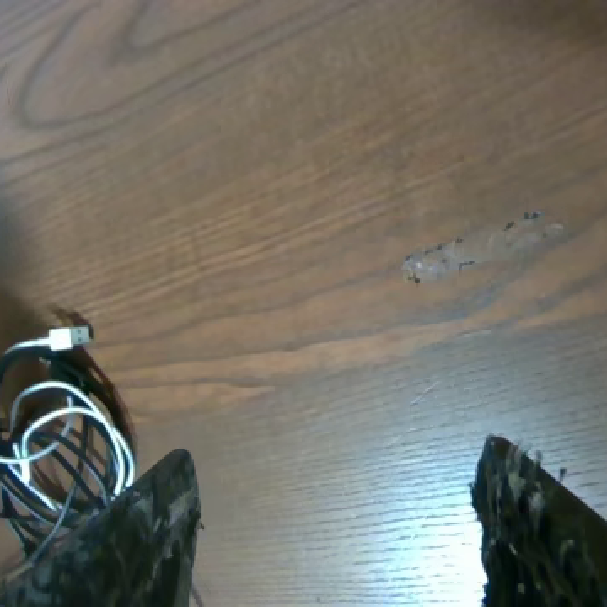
Query: From the tips of the fingers, how far forward along the approach axis is the coil at (42, 413)? No need to be exact.
Result: I'd say 267 mm.
Query: In the left-right direction, how far is the coil at (42, 413) from the fingers? No need to be exact.
Result: I'd say 215 mm to the left.
